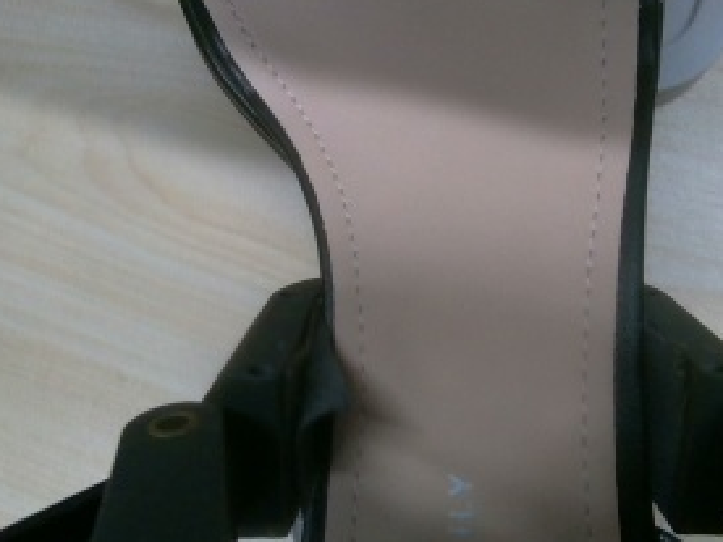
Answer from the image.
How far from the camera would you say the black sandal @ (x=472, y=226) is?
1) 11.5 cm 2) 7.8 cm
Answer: 2) 7.8 cm
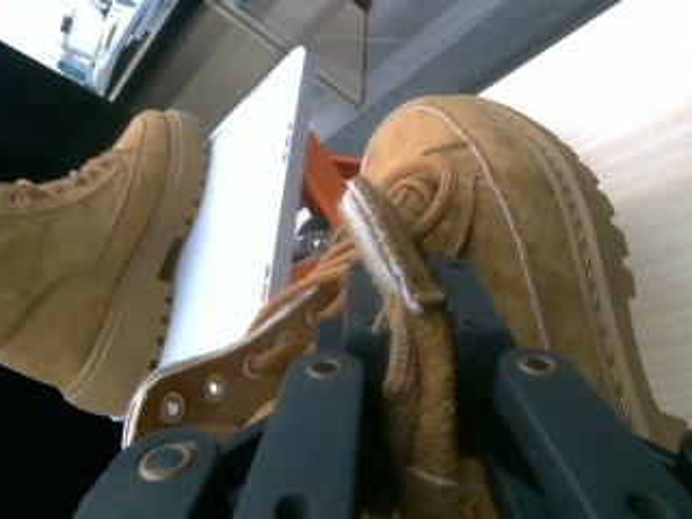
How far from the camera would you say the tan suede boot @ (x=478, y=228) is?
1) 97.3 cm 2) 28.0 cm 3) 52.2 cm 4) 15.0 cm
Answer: 4) 15.0 cm
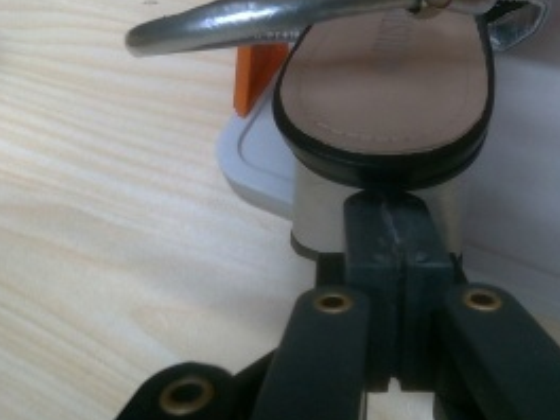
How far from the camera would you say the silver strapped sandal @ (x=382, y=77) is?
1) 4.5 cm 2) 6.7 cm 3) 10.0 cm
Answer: 3) 10.0 cm
